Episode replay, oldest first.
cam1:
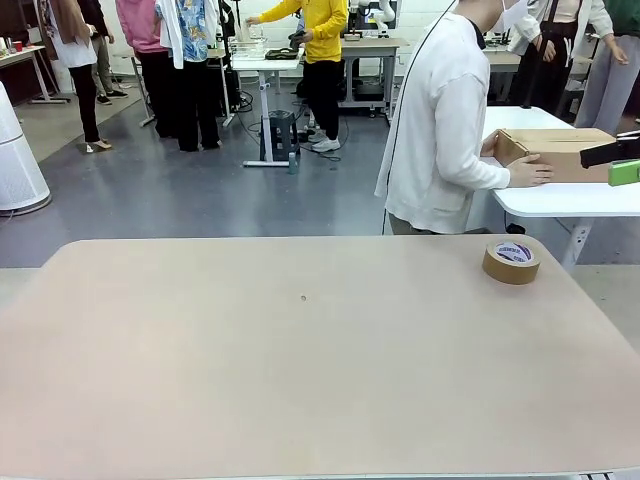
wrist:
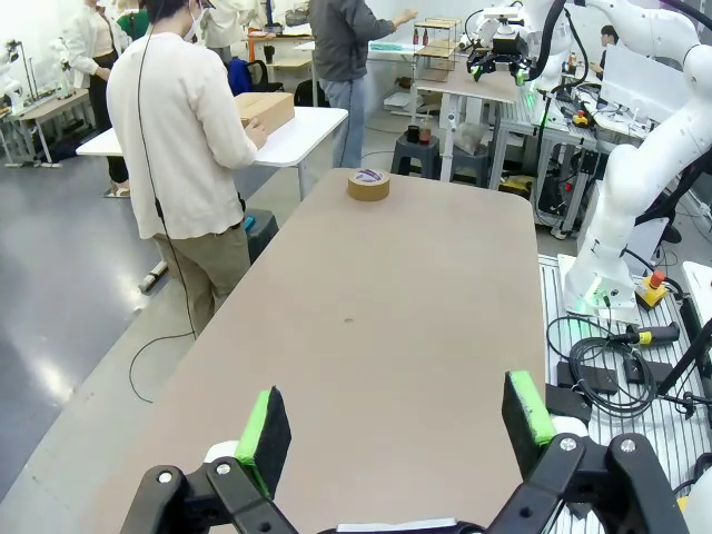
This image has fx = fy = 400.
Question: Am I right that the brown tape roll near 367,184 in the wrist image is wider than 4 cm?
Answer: yep

